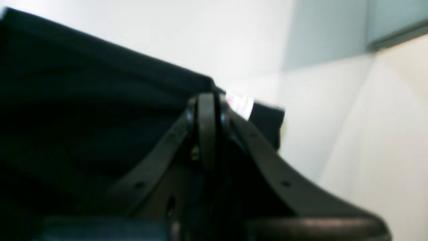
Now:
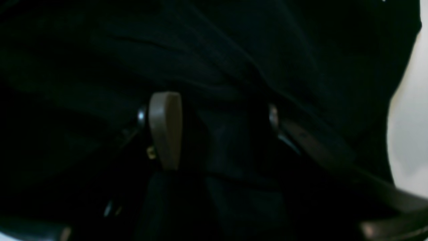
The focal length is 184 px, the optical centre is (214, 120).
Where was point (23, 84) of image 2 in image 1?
out of view
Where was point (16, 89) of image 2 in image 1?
out of view
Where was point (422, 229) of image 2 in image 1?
on the gripper
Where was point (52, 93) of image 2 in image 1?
out of view
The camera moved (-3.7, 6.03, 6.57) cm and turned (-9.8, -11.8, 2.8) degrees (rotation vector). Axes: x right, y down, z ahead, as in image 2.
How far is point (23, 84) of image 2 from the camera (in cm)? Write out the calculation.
Same point in image 1: out of view, so can't triangulate
Depth by eye ≈ 11.0 cm
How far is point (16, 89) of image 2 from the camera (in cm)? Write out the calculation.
Same point in image 1: out of view, so can't triangulate
Depth by eye ≈ 11.0 cm
